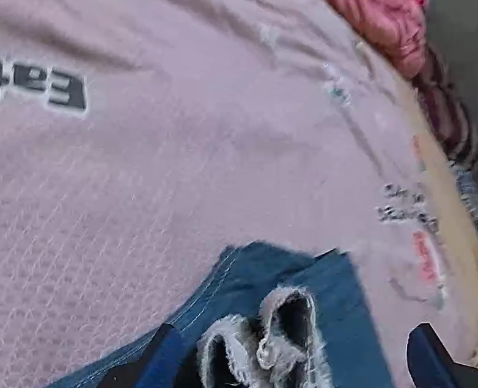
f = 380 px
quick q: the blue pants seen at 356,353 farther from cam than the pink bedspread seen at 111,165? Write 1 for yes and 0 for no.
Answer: 1
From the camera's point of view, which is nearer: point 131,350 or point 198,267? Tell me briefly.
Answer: I'd say point 131,350.
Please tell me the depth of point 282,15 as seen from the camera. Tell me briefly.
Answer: It's 38.0 cm away.
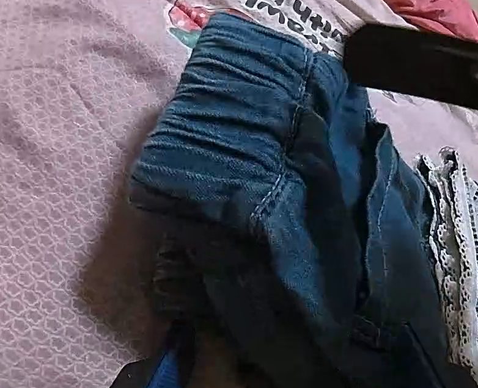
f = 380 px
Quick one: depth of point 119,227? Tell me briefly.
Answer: It's about 11.7 cm away.
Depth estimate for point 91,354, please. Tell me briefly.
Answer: Approximately 9.4 cm.
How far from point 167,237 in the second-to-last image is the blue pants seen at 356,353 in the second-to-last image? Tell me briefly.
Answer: Around 13.4 cm, point to point.
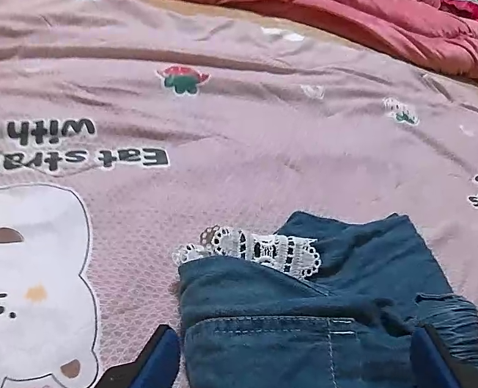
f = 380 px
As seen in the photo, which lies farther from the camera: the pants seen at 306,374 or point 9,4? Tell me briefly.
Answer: Farther: point 9,4
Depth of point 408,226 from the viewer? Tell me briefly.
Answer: Maybe 25.1 cm.
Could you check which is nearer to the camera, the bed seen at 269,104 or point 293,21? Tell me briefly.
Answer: The bed seen at 269,104, it seems.
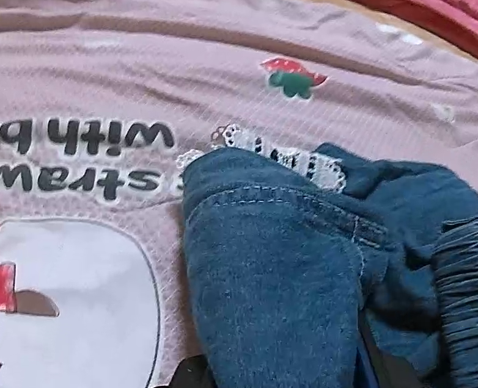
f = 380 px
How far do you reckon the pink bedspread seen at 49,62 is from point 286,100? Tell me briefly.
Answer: 17.4 cm or so.
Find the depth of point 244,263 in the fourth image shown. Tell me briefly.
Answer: The depth is 9.8 cm.
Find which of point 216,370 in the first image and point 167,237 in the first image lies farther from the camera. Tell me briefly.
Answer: point 167,237 in the first image
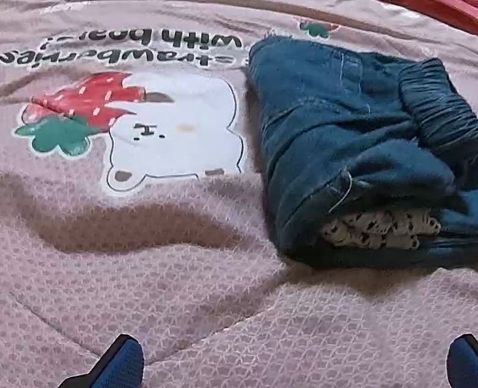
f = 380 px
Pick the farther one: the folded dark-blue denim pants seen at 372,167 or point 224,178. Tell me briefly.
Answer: Point 224,178.
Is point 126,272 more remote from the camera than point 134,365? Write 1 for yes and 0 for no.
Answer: 1
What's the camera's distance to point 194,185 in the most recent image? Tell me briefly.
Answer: Around 15.6 cm.
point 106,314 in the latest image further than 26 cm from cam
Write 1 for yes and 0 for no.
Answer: 0
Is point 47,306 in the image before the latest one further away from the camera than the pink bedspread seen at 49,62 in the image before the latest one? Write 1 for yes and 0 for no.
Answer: 0
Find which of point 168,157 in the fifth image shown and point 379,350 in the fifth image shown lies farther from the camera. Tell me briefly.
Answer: Point 168,157 in the fifth image shown is farther.
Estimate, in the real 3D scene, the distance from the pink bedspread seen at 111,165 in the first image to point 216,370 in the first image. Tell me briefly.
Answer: Around 9.7 cm.
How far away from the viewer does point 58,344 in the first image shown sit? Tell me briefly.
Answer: 10.9 cm or so.
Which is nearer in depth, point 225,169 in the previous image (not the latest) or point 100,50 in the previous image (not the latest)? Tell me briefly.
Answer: Point 225,169 in the previous image (not the latest) sits closer.
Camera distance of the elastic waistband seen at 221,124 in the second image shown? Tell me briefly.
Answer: I'd say 9.8 cm.
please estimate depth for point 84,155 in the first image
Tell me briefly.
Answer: It's about 15.2 cm away.
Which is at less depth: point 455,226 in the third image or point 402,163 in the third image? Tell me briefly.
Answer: That's point 455,226 in the third image.
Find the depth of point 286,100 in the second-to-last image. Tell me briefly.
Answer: I'd say 26.4 cm.
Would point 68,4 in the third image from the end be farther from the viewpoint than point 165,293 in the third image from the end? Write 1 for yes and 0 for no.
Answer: 1
